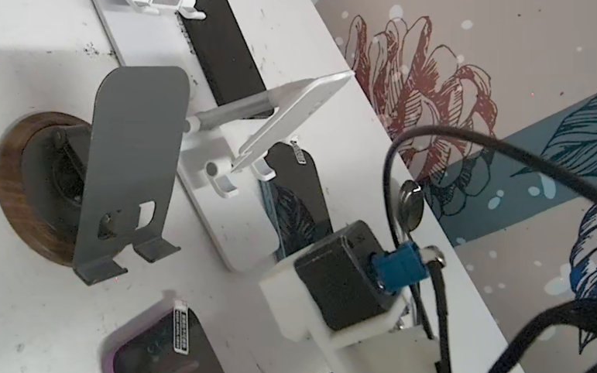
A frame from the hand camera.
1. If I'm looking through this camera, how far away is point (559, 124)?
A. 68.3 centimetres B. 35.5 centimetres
A
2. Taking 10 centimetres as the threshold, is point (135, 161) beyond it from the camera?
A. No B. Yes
B
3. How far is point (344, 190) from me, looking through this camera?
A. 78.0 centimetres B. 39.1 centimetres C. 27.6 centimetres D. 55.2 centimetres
D
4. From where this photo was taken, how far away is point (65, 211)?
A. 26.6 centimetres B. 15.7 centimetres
A
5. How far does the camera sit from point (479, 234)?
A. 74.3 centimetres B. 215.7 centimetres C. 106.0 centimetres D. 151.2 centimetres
A
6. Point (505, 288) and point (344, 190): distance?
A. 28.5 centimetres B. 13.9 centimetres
A
